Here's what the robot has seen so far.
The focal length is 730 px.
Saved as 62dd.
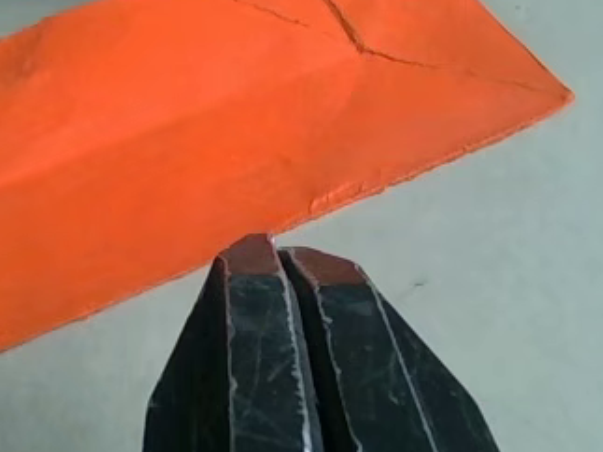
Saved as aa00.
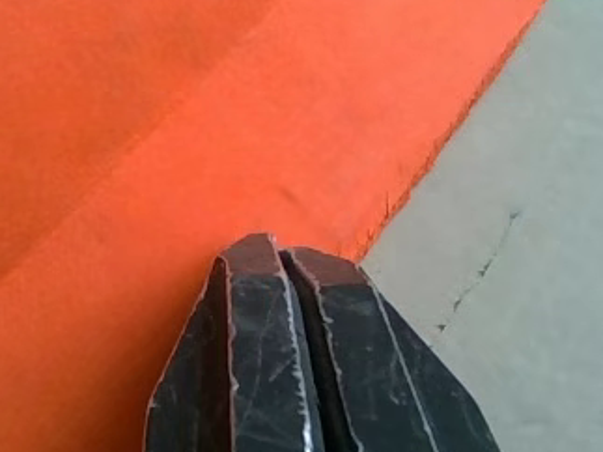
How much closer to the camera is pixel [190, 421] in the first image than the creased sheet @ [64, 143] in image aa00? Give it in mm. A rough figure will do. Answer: 54 millimetres
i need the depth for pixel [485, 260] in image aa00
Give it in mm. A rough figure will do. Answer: Roughly 123 millimetres
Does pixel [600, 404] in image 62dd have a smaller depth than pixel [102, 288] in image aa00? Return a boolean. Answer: False
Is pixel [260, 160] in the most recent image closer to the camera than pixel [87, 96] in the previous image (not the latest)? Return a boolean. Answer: True
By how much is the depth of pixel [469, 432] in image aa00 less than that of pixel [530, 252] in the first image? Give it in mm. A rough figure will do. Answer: 86 millimetres
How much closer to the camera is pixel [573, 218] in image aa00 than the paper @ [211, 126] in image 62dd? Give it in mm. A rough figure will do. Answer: 45 millimetres
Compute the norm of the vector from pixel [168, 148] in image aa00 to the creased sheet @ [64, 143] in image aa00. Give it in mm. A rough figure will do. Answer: Roughly 18 millimetres
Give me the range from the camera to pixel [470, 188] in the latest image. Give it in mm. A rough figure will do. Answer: Roughly 132 millimetres
